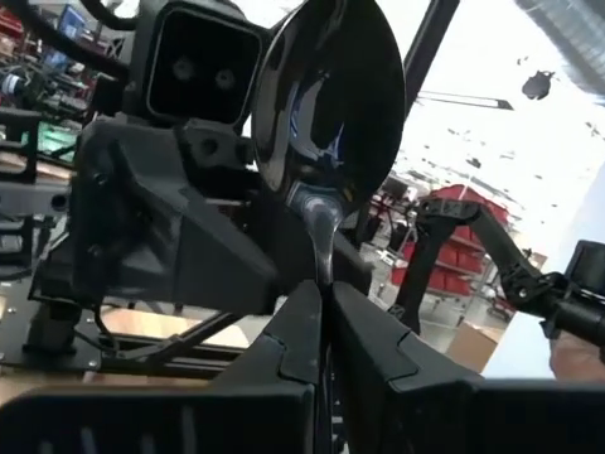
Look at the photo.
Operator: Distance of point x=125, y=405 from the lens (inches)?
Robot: It's roughly 1.4 in from the lens.
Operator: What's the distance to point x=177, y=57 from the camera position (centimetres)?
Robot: The depth is 17.0 cm.
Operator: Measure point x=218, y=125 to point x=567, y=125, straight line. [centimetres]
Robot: Estimated: 414.3 cm.
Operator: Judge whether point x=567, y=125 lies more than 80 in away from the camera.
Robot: Yes
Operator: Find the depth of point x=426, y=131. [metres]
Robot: About 4.121 m from the camera.
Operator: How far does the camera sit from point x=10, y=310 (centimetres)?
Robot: The depth is 55.6 cm.
